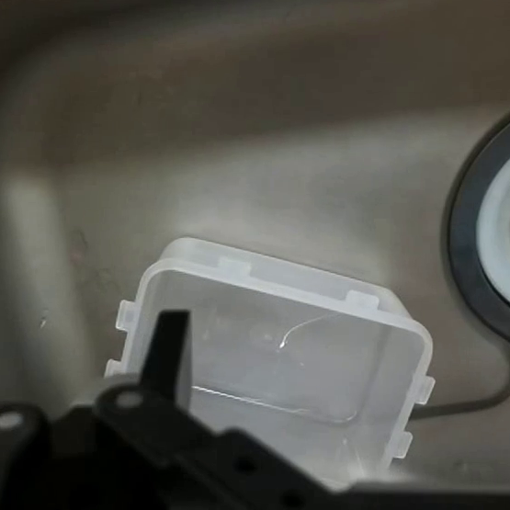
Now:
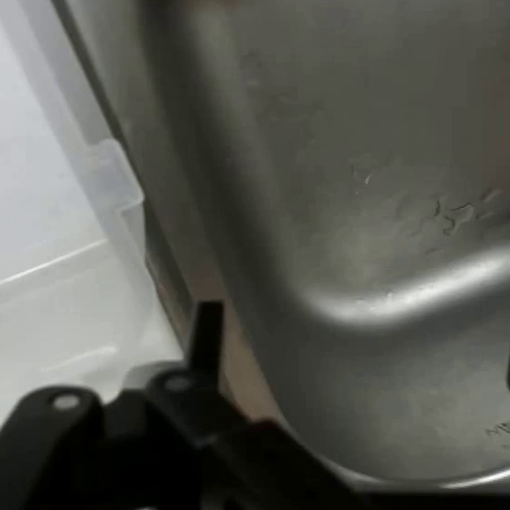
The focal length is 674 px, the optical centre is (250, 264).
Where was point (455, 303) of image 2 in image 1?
hidden
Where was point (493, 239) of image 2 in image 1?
[311, 443]
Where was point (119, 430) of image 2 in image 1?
on the gripper
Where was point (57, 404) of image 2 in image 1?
on the gripper
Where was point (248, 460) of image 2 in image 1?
on the gripper
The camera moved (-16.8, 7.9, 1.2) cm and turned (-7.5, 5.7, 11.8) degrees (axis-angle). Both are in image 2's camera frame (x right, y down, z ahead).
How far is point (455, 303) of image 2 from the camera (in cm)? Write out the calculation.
In image 1: hidden, so can't triangulate
Depth by eye ≈ 51.8 cm
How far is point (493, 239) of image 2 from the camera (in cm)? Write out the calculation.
In image 1: (311, 443)
Lens distortion: small
Corrected for the turn = (311, 443) rotated by (7.5, -5.7, -11.8) degrees = (269, 342)
Shift in x = 269 - 493 = -224 px
Pixels from centre = 269 - 250 = 19 px
Depth = (focal length * move right - pixels from centre * move ahead) / shift = (674 * (-16.8) - 19 * 1.2) / (-224) = (-11323.2 - 22.8) / (-224) = -11346 / (-224) = 50.7 cm
